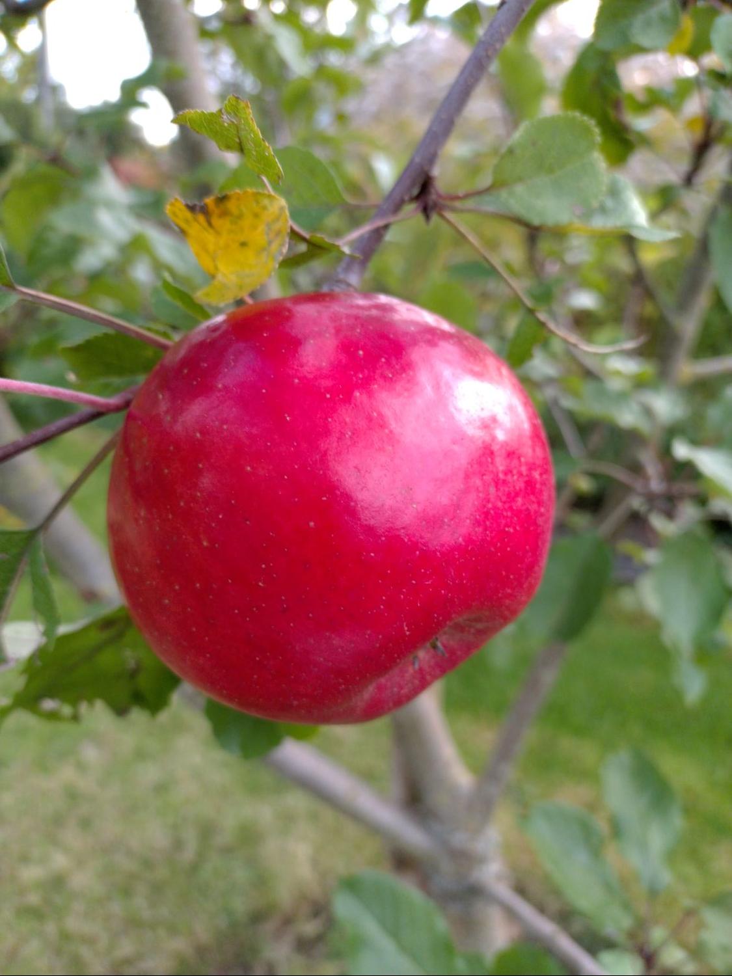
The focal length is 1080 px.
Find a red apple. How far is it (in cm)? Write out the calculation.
Location: (327, 505)
Edge pixels: (124, 595), (534, 411)
Span in the image = √((534 - 124)² + (595 - 411)²) = 449 px
Actual span ≈ 8.3 cm
Distance = focal length · actual span / span in the image = 1080 · 8.3 / 449 = 20.0 cm
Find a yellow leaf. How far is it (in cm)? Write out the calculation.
Location: (234, 239)
Edge pixels: (222, 304), (244, 189)
Span in the image = √((244 - 222)² + (304 - 189)²) = 117 px
Actual span ≈ 2.1 cm
Distance = focal length · actual span / span in the image = 1080 · 2.1 / 117 = 19.4 cm
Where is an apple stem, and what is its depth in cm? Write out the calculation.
Location: (528, 300)
Edge pixels: (438, 215), (626, 351)
Span in the image = √((626 - 438)² + (351 - 215)²) = 232 px
Actual span ≈ 5.1 cm
Distance = focal length · actual span / span in the image = 1080 · 5.1 / 232 = 23.7 cm
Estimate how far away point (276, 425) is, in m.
0.194
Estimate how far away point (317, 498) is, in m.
0.192
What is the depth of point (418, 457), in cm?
19.6
